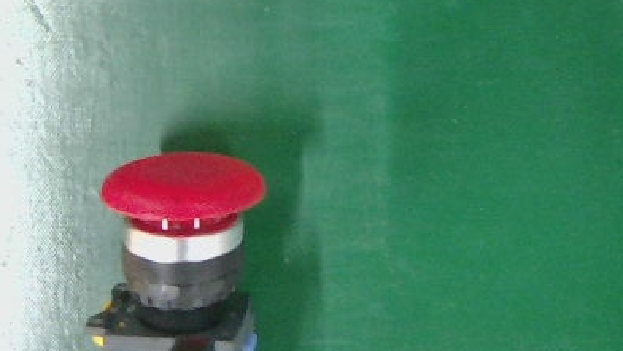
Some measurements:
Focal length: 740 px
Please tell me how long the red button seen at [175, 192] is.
Roughly 38 mm
